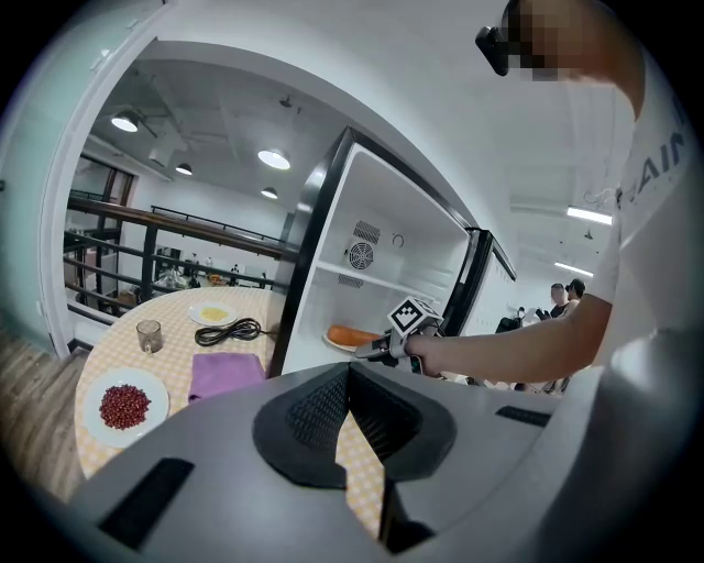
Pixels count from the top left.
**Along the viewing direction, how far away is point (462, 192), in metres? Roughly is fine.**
Roughly 1.52 metres from the viewpoint.

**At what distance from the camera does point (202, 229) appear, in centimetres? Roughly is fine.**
Point (202, 229) sits about 69 centimetres away.

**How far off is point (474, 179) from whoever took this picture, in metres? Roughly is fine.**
That's 1.56 metres.

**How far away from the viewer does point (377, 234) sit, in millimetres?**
Approximately 492 millimetres.

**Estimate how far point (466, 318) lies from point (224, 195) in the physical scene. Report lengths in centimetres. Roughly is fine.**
Somewhere around 510 centimetres.

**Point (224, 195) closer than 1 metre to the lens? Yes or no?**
No

